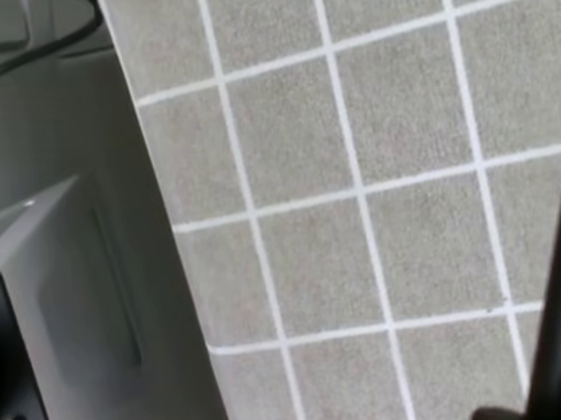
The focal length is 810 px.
Q: am i right that point (46, 257) is further from camera than point (95, 143)
Write 1 for yes and 0 for no.
A: 0
Q: the camera and point (414, 407) more than 6.4 inches apart? Write 1 for yes and 0 for no.
A: 1
Q: dist point (95, 143) to point (488, 127)? Use inches. Round it. Reply in plain English.
A: The distance separating point (95, 143) and point (488, 127) is roughly 13 inches.
